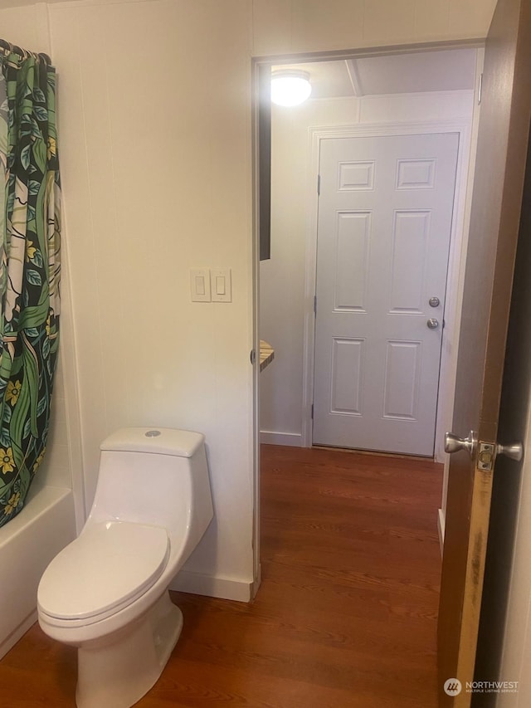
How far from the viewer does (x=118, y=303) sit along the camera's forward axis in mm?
1904

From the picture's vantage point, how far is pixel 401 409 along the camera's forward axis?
3303 mm

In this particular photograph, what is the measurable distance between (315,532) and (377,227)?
6.03ft

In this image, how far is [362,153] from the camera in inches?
120

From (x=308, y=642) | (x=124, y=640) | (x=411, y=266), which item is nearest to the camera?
(x=124, y=640)

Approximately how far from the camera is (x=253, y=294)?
1774 millimetres

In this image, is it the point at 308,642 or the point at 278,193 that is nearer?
the point at 308,642

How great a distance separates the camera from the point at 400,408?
3.30 m

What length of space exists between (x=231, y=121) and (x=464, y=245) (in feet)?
3.73

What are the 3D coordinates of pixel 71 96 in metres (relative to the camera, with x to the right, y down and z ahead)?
(-0.69, -0.92, 1.78)

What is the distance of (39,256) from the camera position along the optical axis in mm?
1771

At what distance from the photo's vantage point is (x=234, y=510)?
1.95 meters

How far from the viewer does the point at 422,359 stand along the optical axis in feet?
10.5

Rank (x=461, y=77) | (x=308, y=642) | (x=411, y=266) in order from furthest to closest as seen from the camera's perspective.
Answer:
(x=411, y=266), (x=461, y=77), (x=308, y=642)

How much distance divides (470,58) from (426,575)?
92.5 inches

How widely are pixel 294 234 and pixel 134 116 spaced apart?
163cm

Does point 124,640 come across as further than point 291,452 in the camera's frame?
No

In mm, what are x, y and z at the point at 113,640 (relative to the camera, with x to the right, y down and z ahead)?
(-443, 832, 1456)

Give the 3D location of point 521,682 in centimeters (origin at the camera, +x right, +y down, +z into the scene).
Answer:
(50, 64, 97)

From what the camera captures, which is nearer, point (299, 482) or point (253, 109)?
point (253, 109)

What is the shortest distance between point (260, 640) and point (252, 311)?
1.19 m

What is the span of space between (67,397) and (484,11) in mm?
1915

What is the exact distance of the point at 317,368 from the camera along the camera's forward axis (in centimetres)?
340
